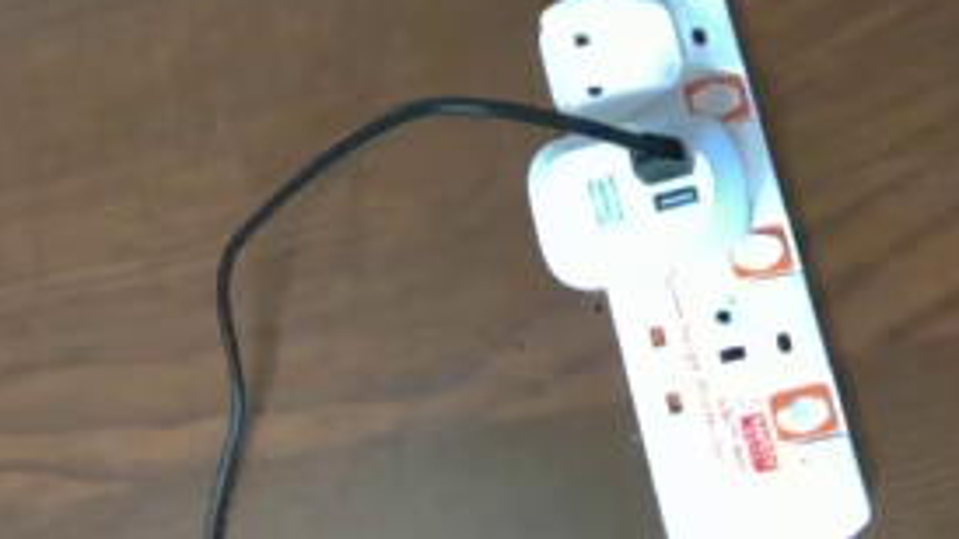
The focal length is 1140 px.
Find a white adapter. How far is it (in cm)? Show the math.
Pixel: (663, 232)
Edge pixels: (640, 408), (828, 353)
Span in pixels = sqrt((828 - 640)**2 + (408 - 353)**2) = 196 px
Real span ~ 6.5 cm
Depth = focal length * real span / span in pixels = 1140 * 6.5 / 196 = 37.8 cm
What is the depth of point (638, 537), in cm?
40.0
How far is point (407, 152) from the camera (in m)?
0.45
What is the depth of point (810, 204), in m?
0.41
